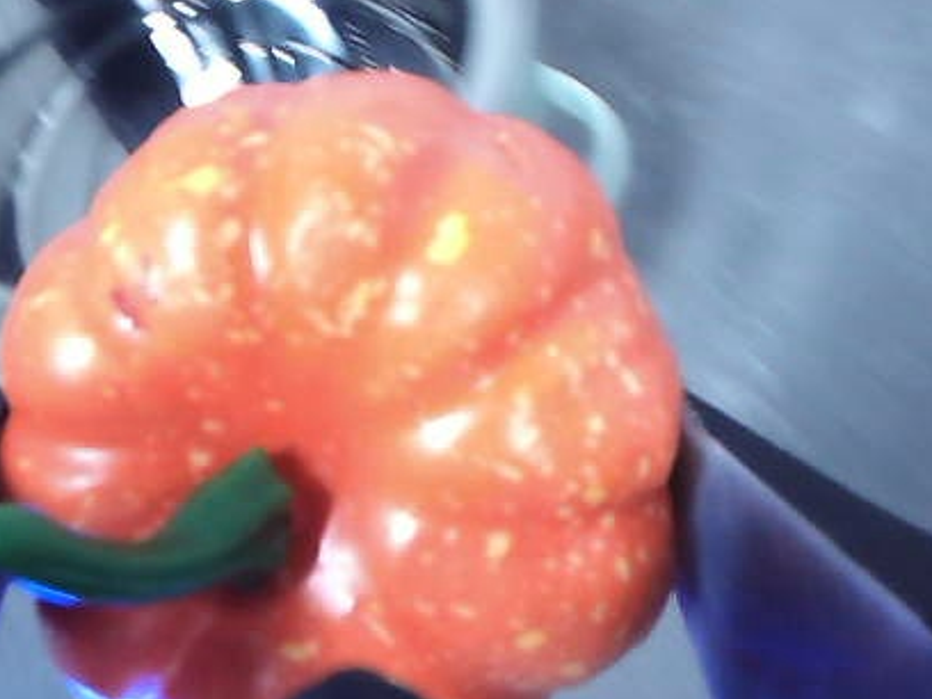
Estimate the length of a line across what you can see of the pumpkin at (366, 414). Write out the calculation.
Physical span: about 6.4 cm
Edges: (10, 414), (677, 414)
Apparent span = 677 - 10 = 667 px
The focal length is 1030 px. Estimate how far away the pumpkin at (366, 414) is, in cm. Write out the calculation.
Depth = focal length * physical span / apparent span = 1030 * 6.4 / 667 = 9.9 cm
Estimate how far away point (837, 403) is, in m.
0.371
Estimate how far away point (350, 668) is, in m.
0.091
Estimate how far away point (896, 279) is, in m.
0.391
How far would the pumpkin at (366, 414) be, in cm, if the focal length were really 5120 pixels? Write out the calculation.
Depth = focal length * physical span / apparent span = 5120 * 6.4 / 667 = 49.1 cm
